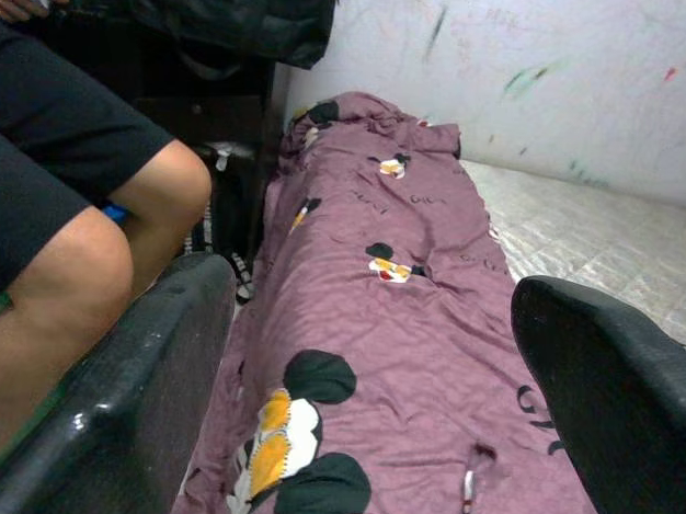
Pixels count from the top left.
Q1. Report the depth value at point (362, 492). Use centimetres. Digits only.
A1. 45

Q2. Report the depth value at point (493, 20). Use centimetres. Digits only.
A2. 126

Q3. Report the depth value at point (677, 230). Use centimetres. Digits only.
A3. 134

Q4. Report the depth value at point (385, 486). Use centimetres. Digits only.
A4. 46

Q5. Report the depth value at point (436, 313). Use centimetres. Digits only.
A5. 72

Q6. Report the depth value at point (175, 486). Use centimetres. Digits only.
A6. 7

